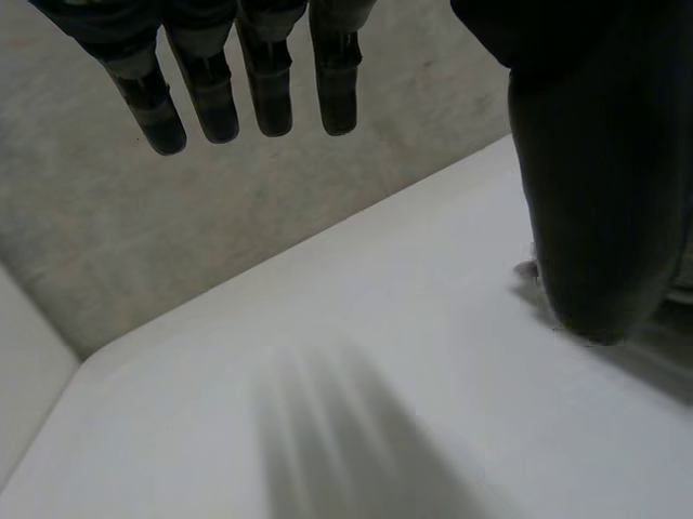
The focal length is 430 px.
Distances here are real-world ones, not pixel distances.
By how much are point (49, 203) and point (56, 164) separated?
56 mm

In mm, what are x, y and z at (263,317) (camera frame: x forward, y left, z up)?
(503, 99, -64)

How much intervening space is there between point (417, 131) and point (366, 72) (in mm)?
127

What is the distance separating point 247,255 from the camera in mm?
691

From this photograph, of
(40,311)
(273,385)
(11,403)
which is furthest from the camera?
(40,311)

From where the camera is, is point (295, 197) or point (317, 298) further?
point (295, 197)

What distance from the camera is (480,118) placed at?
2.438ft

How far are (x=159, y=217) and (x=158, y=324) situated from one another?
0.162m

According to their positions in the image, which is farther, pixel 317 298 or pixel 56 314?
pixel 56 314

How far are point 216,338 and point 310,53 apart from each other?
439 millimetres

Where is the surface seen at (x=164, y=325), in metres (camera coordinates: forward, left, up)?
(0.624, 0.270, -0.093)

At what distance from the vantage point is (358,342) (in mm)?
376

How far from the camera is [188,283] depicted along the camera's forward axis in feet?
2.220

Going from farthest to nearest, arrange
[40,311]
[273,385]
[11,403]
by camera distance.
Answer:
[40,311], [11,403], [273,385]

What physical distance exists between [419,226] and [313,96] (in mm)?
273

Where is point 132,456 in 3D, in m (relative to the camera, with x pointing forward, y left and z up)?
(0.360, 0.184, -0.166)

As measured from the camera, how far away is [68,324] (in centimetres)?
64.3

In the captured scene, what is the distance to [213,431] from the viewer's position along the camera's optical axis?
0.346 meters

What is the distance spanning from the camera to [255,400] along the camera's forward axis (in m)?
0.361

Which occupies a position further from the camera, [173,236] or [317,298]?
[173,236]

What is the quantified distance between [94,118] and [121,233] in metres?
0.163

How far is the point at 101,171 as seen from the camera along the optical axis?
601mm

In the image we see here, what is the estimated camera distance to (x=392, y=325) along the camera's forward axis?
0.378m
